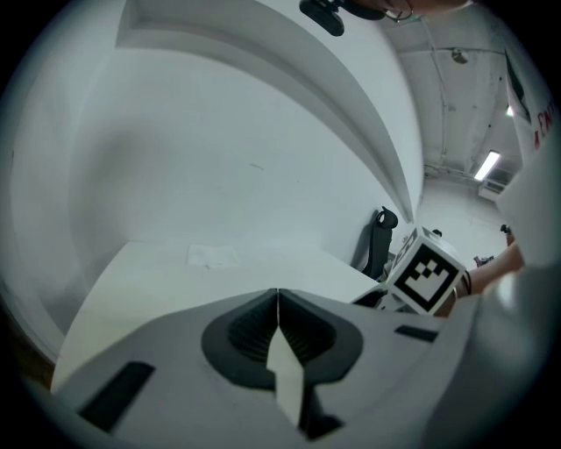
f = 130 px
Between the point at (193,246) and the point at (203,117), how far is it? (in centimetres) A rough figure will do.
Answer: 36 cm
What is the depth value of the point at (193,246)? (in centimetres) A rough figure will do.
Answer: 34 cm
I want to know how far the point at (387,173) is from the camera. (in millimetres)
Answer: 978 mm
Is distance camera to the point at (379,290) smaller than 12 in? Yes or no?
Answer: yes
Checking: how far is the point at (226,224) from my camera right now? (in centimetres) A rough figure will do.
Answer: 39 cm
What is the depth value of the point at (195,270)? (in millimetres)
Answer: 261 mm
